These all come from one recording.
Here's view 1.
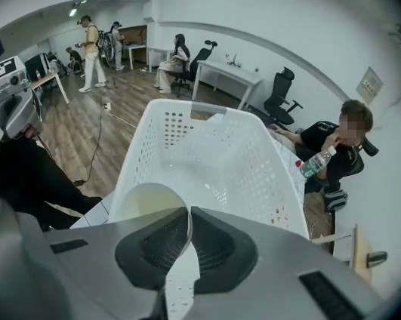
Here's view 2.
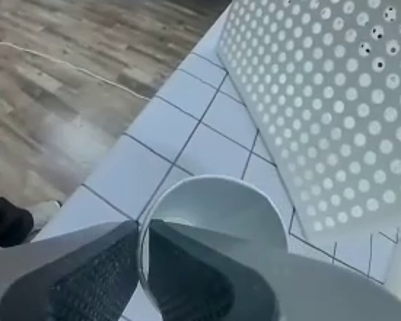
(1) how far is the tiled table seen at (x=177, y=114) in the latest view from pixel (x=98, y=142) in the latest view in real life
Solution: It comes to 0.89 m.
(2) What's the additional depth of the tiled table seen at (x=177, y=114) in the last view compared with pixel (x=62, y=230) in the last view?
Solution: Looks like 0.10 m.
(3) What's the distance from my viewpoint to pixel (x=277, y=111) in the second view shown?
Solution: I'd say 0.25 m.
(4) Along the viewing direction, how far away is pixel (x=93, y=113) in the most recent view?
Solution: The camera is 1.07 m from pixel (x=93, y=113) in the most recent view.
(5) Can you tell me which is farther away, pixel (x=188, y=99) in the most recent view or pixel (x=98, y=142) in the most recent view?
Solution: Pixel (x=98, y=142) in the most recent view, it's more distant.
